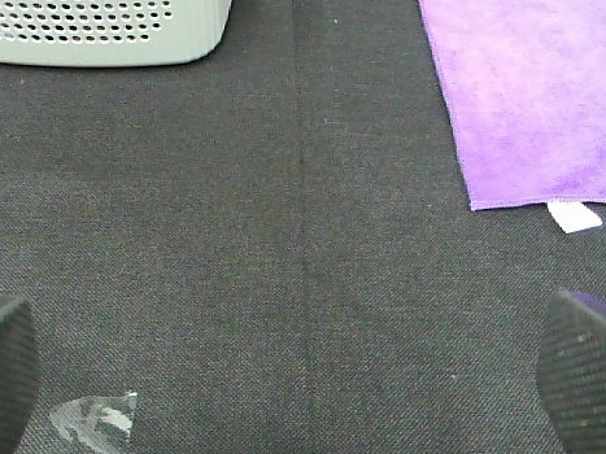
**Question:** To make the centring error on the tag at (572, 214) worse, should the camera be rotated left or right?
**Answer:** left

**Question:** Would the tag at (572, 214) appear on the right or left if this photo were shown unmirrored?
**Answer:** right

